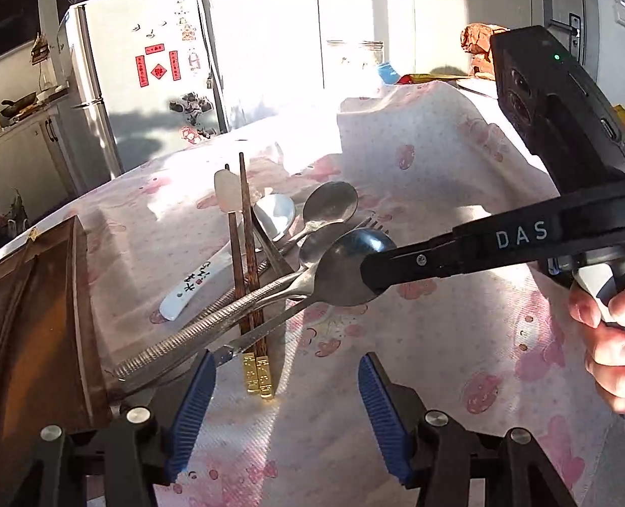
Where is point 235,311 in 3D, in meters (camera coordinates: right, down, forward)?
(-0.042, 0.032, 0.165)

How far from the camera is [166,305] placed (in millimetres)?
187

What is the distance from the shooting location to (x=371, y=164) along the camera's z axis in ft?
1.084

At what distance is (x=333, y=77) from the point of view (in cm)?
45.4

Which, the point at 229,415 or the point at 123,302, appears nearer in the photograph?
the point at 229,415

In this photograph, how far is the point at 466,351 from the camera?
159mm

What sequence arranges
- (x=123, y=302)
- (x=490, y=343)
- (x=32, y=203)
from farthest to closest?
1. (x=32, y=203)
2. (x=123, y=302)
3. (x=490, y=343)

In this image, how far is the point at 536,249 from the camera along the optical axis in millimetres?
77

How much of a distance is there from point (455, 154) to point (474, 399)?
0.738 ft

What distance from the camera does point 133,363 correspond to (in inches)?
5.11

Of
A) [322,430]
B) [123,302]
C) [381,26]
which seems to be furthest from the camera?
[381,26]

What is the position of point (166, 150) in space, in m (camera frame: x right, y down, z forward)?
(-0.433, -0.321, 0.826)

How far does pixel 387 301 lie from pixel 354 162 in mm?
203

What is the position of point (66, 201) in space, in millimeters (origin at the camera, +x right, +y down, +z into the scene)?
(-1599, -383, 1540)

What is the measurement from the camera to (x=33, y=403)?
0.373 feet

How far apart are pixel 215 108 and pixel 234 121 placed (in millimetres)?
89

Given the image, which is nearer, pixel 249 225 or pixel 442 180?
pixel 249 225

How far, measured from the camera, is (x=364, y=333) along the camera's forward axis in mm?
173

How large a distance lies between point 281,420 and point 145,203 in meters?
0.283

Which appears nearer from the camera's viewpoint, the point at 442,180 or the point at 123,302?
the point at 123,302

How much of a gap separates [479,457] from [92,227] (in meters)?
0.366

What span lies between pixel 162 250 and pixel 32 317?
0.429ft

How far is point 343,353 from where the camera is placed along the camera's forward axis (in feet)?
0.534
